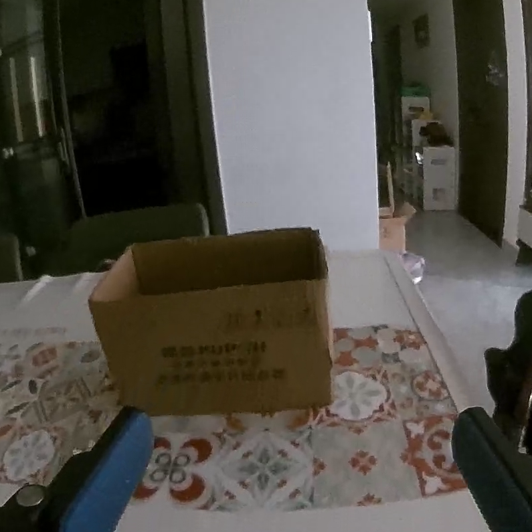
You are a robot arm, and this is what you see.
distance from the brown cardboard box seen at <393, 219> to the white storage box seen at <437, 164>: 1.762 metres
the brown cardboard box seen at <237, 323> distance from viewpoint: 0.365 metres
